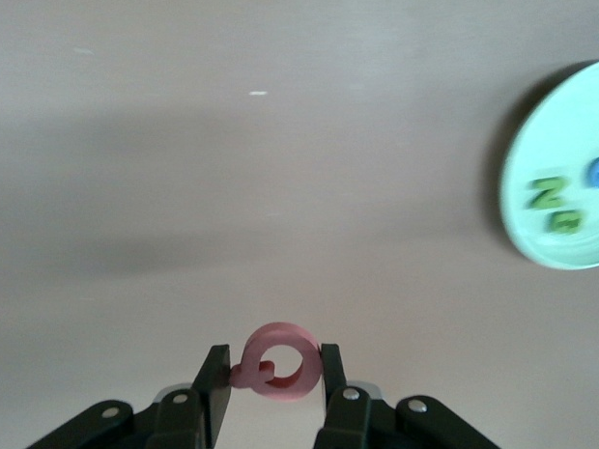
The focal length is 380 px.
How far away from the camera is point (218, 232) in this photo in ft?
1.112

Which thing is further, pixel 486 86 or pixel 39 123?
pixel 486 86

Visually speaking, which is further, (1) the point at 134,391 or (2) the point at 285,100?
(1) the point at 134,391

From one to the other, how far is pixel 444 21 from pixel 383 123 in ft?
0.304

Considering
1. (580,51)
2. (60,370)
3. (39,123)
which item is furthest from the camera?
(60,370)

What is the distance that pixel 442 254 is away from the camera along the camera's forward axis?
14.85 inches

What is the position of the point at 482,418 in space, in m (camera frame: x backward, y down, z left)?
(-0.466, 0.245, -0.231)

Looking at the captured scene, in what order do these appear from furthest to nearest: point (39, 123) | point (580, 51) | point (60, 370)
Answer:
point (60, 370) > point (580, 51) > point (39, 123)

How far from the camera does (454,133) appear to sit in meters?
0.337

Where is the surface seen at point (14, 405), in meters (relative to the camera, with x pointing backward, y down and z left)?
(-0.373, 0.183, 0.288)

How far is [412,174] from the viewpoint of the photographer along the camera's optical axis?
34.4 cm

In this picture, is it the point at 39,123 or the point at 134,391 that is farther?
the point at 134,391

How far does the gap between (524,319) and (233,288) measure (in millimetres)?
327

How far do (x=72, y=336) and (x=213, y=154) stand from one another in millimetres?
225

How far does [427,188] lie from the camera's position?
351mm

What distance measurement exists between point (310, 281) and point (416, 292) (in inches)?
4.49

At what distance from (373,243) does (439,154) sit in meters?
0.103

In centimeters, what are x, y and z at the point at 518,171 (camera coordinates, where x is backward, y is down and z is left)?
(-35.1, -5.0, -20.7)

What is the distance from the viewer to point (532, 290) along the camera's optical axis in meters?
0.407

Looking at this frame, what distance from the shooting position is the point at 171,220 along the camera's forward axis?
329mm

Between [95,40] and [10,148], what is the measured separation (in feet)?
0.361

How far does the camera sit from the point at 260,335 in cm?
14.4

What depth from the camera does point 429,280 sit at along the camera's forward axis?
1.265 feet
